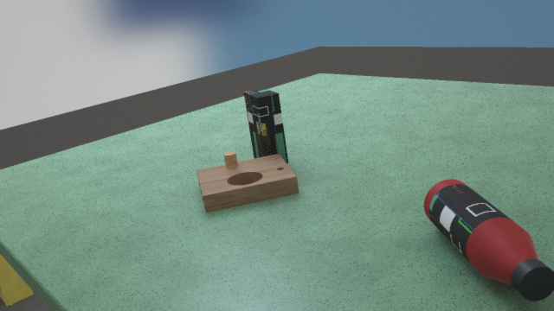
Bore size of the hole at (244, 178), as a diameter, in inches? 1.9 inches
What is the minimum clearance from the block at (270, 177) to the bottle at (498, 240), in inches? 7.7 inches
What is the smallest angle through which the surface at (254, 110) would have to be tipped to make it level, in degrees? 89 degrees
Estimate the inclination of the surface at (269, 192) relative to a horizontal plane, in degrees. 90 degrees
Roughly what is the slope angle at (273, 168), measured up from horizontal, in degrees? 1 degree
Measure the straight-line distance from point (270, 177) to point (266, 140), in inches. 4.3 inches
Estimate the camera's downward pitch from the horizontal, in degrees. 18 degrees
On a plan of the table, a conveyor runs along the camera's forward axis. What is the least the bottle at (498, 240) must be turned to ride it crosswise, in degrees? 83 degrees
